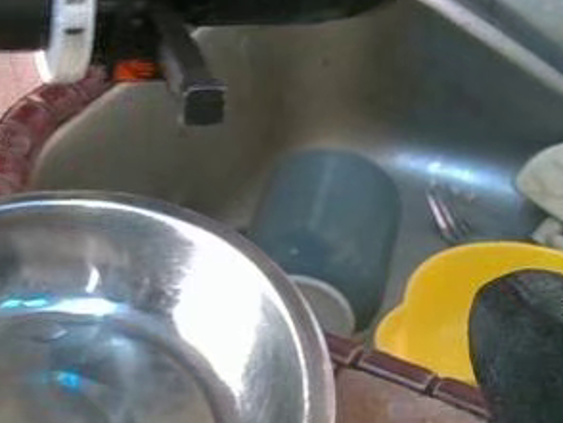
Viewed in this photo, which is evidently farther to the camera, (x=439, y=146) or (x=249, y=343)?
(x=439, y=146)

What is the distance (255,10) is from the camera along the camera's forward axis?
0.233 m

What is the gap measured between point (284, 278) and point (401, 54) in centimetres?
34.7

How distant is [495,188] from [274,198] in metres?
0.163

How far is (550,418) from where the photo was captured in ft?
0.279

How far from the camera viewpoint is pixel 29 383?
19.8cm

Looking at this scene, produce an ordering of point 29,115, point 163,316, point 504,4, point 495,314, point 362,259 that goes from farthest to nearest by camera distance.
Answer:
point 504,4
point 362,259
point 29,115
point 163,316
point 495,314

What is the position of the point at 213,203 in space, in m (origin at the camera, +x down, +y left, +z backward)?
(-0.005, 0.041, -0.469)

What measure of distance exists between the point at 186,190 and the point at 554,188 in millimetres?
219

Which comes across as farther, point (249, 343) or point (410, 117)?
point (410, 117)

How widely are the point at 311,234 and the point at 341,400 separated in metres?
0.212

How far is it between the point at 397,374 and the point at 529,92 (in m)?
0.329

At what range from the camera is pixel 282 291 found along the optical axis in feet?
0.618

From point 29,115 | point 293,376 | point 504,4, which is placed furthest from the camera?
point 504,4

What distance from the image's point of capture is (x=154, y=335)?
205 mm

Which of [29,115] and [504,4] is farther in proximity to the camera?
[504,4]

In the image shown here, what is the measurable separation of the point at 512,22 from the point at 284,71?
0.445 feet

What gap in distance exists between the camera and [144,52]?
0.732ft

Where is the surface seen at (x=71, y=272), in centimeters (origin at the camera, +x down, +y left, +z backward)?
(1.7, 6.0, -21.5)

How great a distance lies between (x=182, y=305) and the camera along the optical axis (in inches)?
8.03

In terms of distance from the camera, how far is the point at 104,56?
223 mm

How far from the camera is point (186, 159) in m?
0.434

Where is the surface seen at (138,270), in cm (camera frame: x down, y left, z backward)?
(1.6, 3.9, -21.1)
